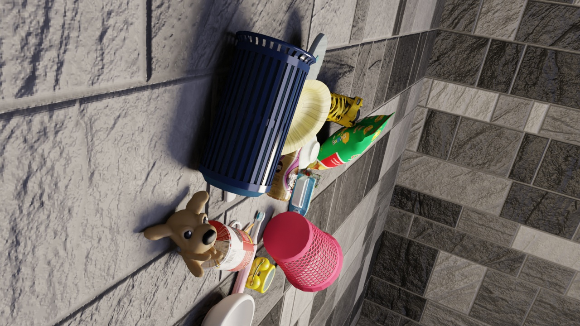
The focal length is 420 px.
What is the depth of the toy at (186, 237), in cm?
69.0
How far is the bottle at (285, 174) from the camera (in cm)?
99.3
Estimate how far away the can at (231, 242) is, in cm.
79.4
